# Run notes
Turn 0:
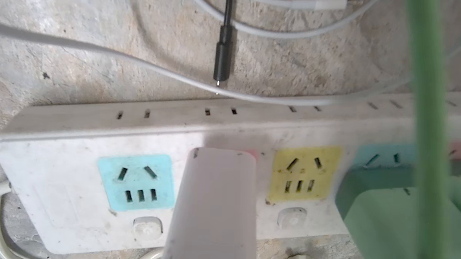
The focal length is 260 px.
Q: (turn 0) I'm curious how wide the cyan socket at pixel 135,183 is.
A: Close to 34 millimeters.
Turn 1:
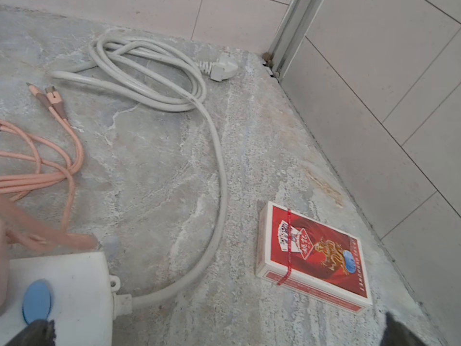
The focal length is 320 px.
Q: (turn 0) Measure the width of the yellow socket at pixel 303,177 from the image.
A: It's about 34 millimeters across.
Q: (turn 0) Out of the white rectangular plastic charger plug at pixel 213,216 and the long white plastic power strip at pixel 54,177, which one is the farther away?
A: The long white plastic power strip is deeper.
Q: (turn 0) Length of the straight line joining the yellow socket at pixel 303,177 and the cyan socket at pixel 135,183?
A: I'd say 87 millimeters.
